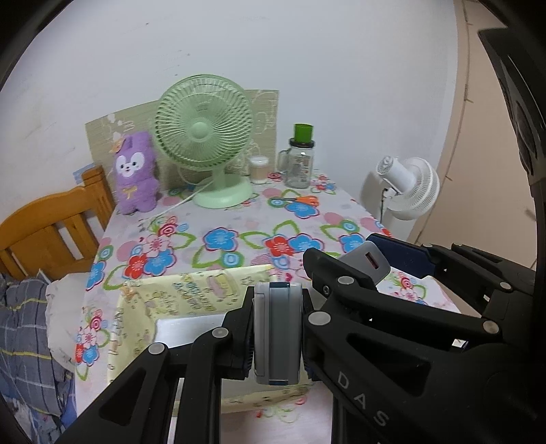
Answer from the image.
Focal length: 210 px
closest between the surface at (408,232) and the pale yellow printed box seen at (191,290): pale yellow printed box seen at (191,290)
closest between the surface at (245,402) and the surface at (302,226): surface at (245,402)
closest between the surface at (432,214) and the surface at (377,266): surface at (377,266)
depth at the surface at (281,257) (cm): 40.3
the surface at (283,57) distance from viewpoint (cm): 45.6
measured distance the surface at (432,214) to the pale yellow printed box seen at (191,290) (cm): 144.4
Euclidean the surface at (408,232)–the surface at (302,226) (cm): 125.7
estimated 3D distance, the surface at (281,257) to the surface at (377,266) (cm): 28.2
